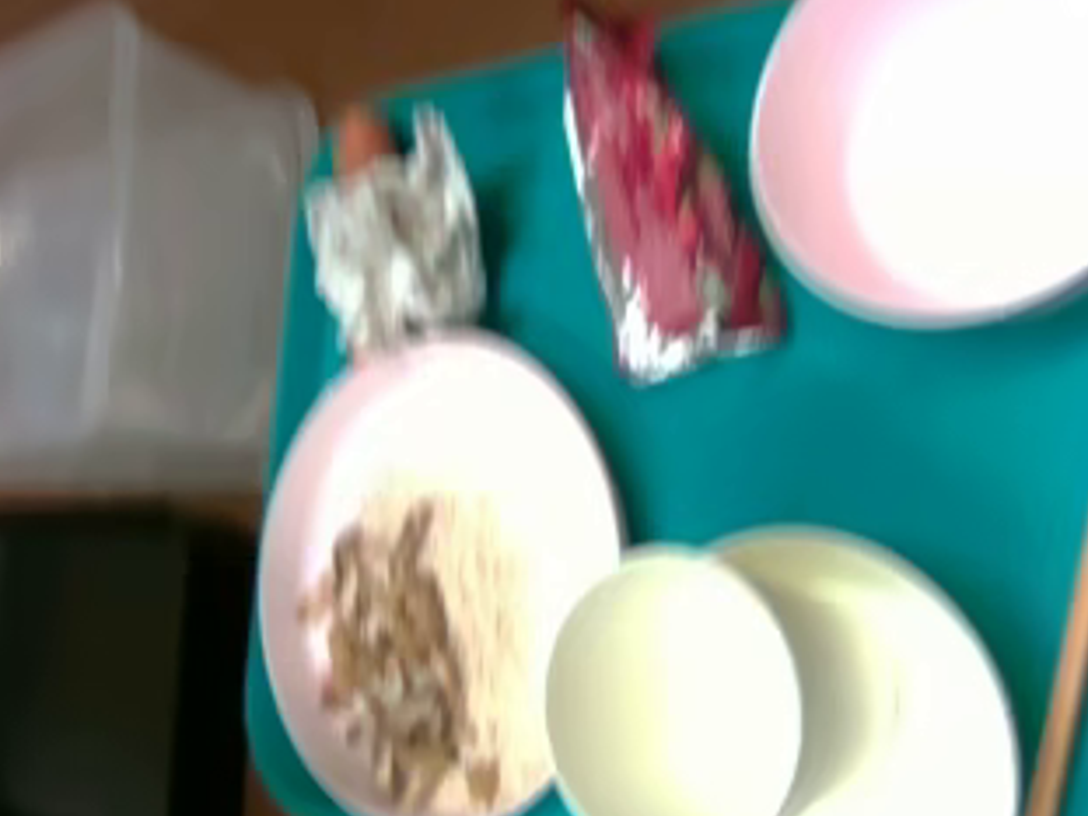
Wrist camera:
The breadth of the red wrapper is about 4.7 centimeters.
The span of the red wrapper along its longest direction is 11.9 centimeters.
